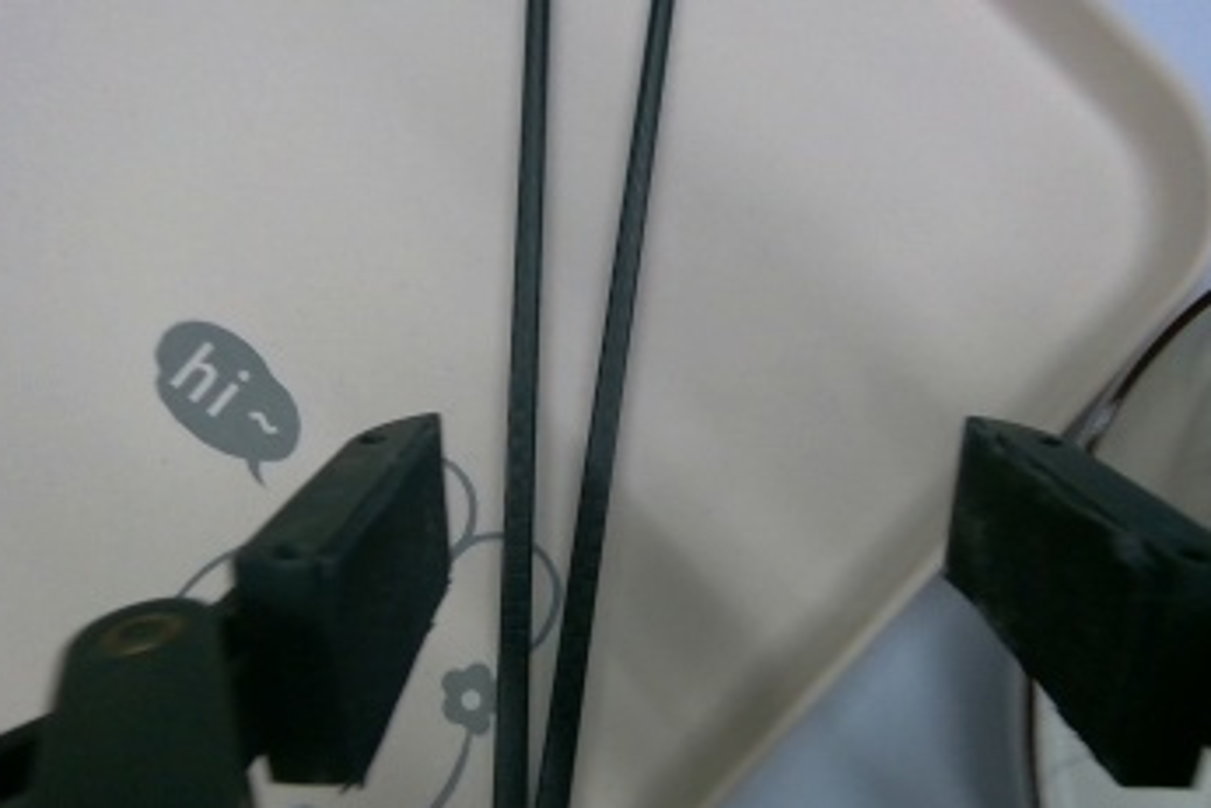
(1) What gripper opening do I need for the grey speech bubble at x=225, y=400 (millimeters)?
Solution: Roughly 18 millimeters.
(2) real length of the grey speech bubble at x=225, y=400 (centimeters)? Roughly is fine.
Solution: I make the grey speech bubble at x=225, y=400 about 3 centimeters.
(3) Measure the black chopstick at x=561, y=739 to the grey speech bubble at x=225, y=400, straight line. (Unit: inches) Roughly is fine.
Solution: Best guess: 3 inches.
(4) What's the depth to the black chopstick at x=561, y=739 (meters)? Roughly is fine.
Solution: Roughly 0.14 meters.
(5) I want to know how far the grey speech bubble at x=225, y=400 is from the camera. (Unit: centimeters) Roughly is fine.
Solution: 14 centimeters from the camera.
